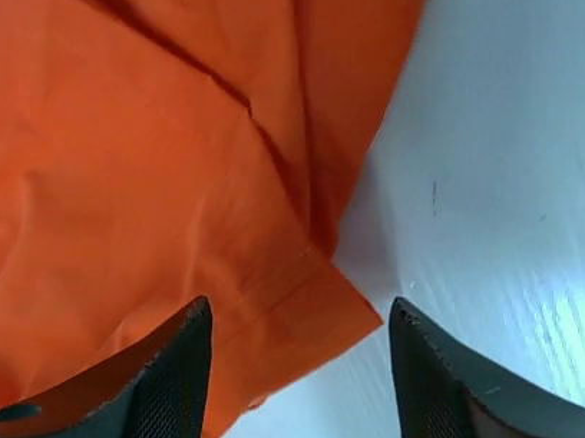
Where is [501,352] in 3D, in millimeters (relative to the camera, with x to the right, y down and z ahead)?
(72, 46, 190)

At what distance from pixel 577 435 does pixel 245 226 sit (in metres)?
0.13

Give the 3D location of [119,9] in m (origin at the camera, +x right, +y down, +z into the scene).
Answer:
(-0.061, -0.073, 0.200)

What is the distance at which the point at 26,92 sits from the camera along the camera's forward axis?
0.23 m

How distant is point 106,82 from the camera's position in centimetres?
20.8

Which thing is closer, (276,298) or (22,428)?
(22,428)

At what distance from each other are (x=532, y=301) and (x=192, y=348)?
0.12m

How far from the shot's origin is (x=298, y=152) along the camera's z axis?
0.592ft

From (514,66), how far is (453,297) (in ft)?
0.25

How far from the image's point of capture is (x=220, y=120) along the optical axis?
7.45 inches

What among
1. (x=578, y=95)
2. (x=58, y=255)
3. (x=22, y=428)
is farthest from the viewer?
(x=58, y=255)

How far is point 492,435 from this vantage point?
0.07m

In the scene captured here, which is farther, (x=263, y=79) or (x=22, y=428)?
(x=263, y=79)

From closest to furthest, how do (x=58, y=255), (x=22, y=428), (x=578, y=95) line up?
(x=22, y=428), (x=578, y=95), (x=58, y=255)

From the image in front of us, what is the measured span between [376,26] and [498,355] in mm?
117

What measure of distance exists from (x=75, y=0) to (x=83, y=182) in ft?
0.21

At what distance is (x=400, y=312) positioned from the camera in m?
0.14

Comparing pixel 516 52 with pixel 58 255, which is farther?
pixel 58 255

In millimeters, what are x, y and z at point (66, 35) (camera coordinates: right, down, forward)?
(-83, -68, 210)

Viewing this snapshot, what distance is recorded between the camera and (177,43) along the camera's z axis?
0.19 m

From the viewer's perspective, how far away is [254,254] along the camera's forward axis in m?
0.18

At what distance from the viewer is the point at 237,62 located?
0.18 meters

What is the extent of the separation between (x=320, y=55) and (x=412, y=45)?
2.9cm
